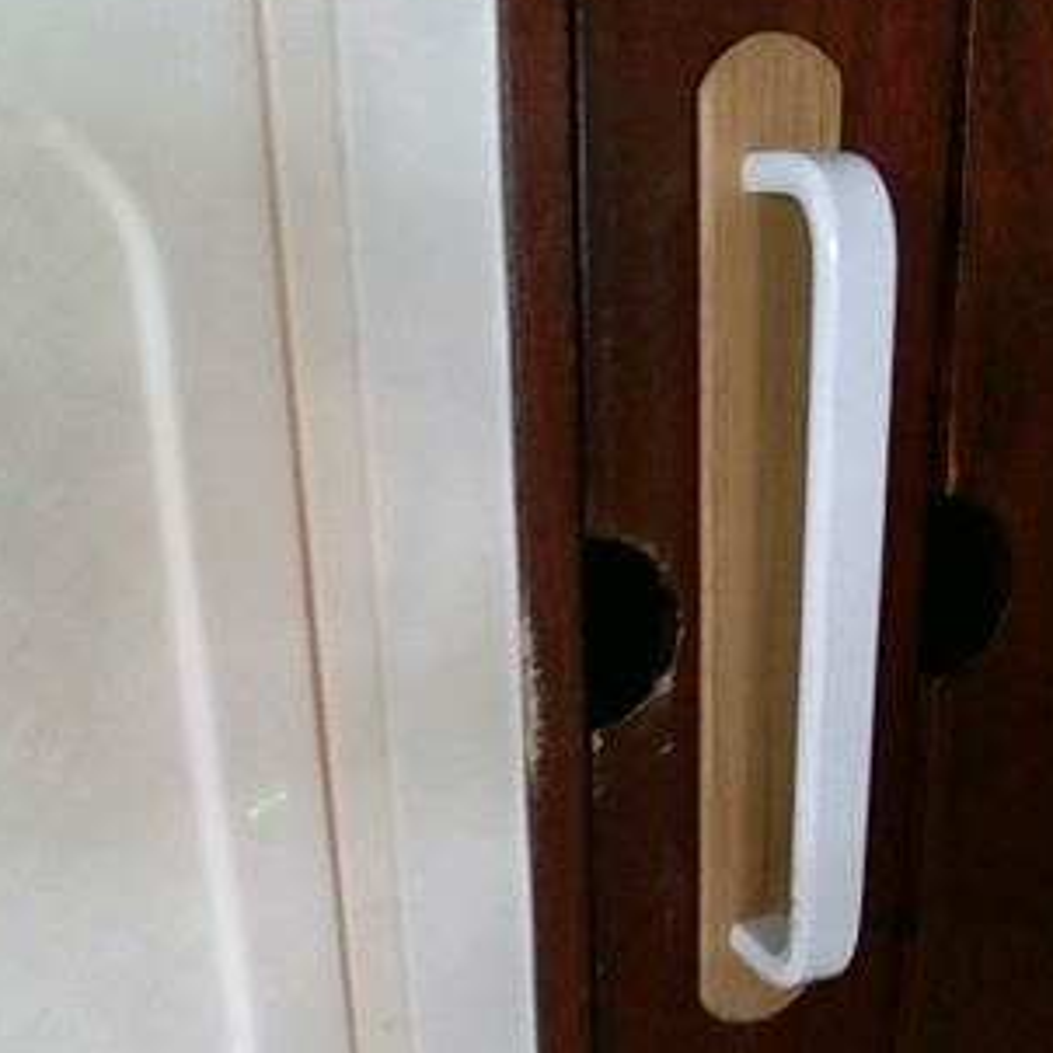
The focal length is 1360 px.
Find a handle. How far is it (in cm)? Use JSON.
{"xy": [803, 943], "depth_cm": 27.9}
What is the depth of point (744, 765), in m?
0.293
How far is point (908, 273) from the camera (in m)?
0.272
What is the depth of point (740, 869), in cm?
30.3
